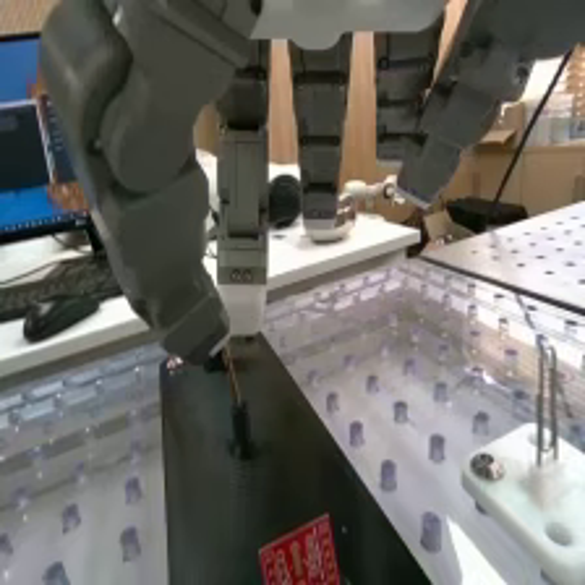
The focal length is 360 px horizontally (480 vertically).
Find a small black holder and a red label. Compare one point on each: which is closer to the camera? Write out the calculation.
Small black holder: pixel (244, 434), depth: about 14.9 cm
Red label: pixel (301, 554), depth: about 9.2 cm
Comparison: 9.2 < 14.9
Closer: red label
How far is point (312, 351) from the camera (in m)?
0.235
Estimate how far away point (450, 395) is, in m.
0.176
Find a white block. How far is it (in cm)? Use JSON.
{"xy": [528, 502], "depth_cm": 11.1}
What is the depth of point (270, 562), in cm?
8.9
